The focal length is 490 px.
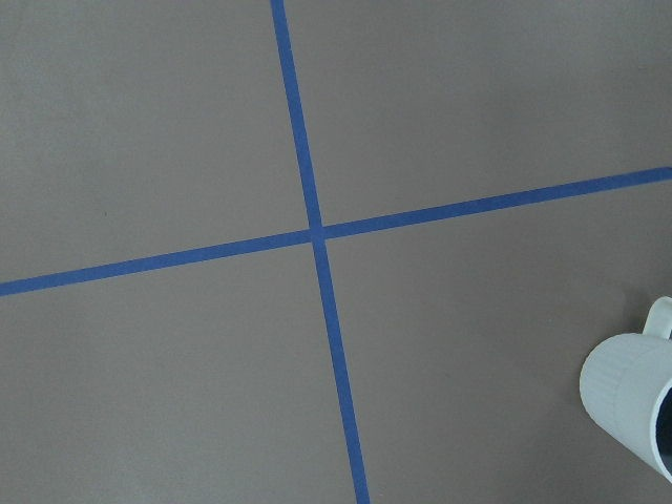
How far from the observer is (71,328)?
37.5 centimetres

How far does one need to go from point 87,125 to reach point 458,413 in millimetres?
356

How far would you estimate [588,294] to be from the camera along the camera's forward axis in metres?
0.362

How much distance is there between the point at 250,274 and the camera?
370 millimetres

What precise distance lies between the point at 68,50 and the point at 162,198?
0.136m

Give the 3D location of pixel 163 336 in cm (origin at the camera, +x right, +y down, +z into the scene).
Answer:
(-13.2, 6.2, 37.2)

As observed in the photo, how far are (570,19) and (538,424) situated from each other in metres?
0.303

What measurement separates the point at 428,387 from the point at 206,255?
195mm

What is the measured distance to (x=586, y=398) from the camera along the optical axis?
35.1 cm

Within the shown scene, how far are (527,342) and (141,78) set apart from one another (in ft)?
1.161

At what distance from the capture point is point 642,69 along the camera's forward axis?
361mm

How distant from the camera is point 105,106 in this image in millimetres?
374

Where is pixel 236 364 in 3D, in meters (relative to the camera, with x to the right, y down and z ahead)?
(-0.076, 0.083, 0.370)

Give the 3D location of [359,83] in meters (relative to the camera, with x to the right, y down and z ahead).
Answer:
(0.017, -0.129, 0.368)

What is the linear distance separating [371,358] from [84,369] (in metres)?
0.220

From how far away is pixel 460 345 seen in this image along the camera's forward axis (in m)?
0.365

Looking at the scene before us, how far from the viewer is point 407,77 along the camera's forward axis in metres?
0.367

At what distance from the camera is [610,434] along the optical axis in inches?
13.10
